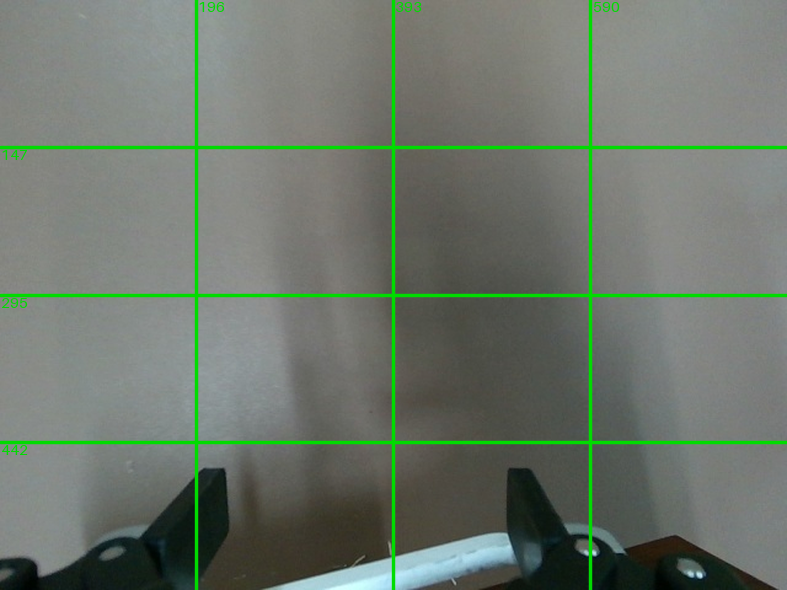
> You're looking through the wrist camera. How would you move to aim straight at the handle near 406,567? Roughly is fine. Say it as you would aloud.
right one centimetre and down three centimetres
